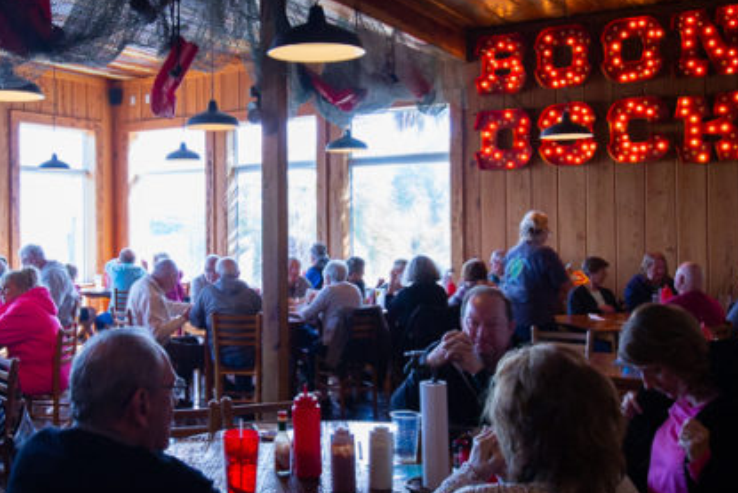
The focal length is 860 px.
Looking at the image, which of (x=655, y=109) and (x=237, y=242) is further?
(x=237, y=242)

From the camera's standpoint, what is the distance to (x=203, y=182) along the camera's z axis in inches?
404

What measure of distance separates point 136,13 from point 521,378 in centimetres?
283

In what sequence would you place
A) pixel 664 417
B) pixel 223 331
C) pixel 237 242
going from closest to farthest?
pixel 664 417 < pixel 223 331 < pixel 237 242

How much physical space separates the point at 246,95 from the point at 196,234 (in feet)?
5.92

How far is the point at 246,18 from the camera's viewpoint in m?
4.62

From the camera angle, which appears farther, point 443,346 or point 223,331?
point 223,331

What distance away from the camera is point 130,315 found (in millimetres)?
6786

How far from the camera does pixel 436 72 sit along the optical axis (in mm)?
8071

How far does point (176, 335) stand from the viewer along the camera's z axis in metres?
6.54

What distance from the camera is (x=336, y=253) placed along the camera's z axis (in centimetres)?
962

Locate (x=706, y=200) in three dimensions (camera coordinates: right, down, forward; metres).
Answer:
(2.77, -0.41, 7.76)

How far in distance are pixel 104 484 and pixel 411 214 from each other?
8.01m

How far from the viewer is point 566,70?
8.09 meters

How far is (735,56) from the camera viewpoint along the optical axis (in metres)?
7.53

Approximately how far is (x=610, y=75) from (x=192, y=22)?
4.73 m

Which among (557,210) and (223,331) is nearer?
(223,331)

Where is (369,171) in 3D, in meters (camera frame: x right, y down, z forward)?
(-0.04, -0.84, 9.61)

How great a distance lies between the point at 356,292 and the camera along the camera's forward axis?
6.47 meters

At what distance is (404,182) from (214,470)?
23.3ft

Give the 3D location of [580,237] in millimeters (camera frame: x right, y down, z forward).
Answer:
(1856, -95, 8190)

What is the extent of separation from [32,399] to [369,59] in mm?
3476

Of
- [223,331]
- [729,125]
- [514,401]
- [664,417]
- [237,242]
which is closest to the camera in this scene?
[514,401]
